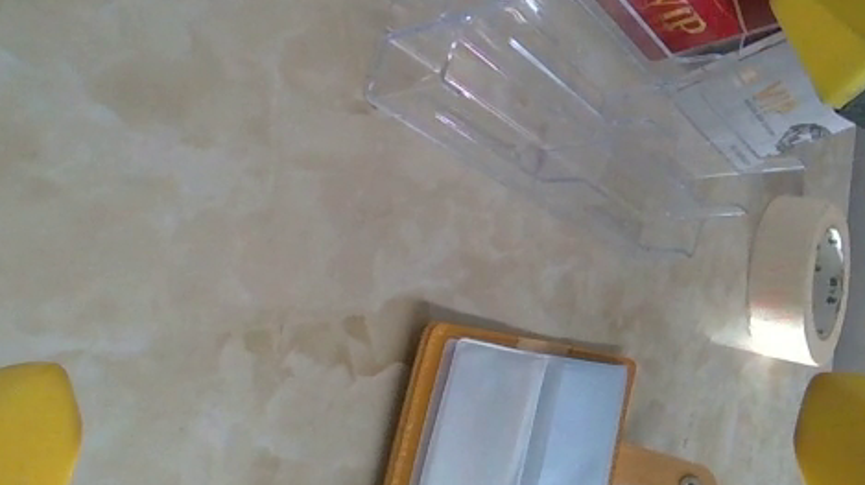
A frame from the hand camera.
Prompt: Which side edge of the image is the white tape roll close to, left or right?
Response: Right

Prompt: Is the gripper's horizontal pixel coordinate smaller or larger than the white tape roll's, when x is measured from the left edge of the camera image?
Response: Smaller

